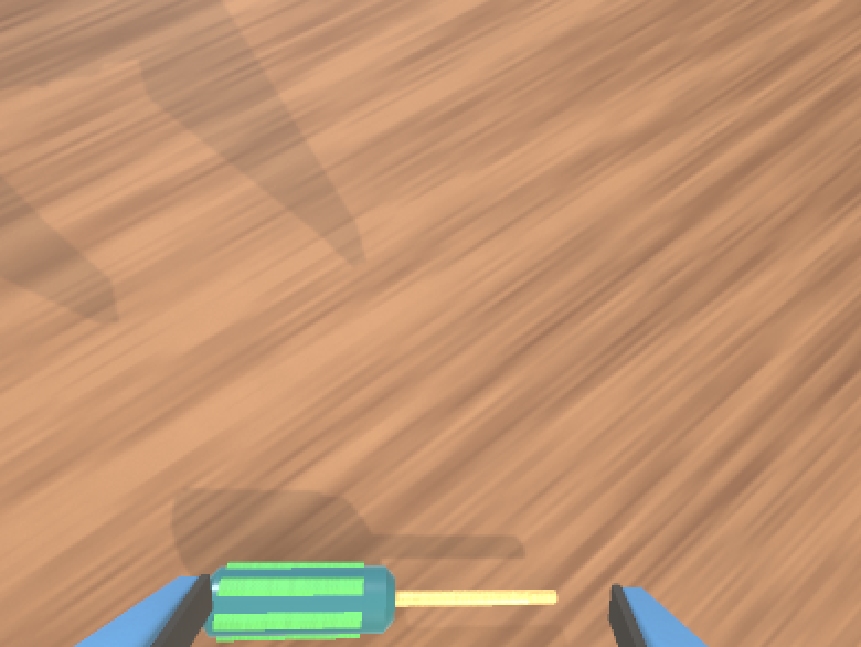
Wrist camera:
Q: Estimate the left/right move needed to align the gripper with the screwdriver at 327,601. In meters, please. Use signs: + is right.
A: -0.027
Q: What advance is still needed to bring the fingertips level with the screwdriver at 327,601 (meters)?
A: 0.031
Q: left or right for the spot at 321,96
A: left
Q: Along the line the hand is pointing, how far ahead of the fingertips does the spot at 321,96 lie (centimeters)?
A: 12.4
